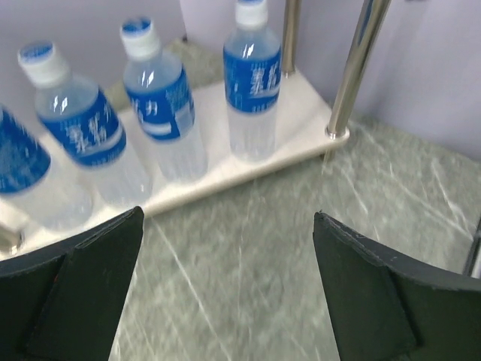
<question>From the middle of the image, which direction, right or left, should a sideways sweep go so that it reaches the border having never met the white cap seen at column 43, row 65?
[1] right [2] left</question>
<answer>[1] right</answer>
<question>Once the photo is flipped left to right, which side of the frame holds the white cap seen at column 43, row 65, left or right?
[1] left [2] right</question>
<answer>[2] right</answer>
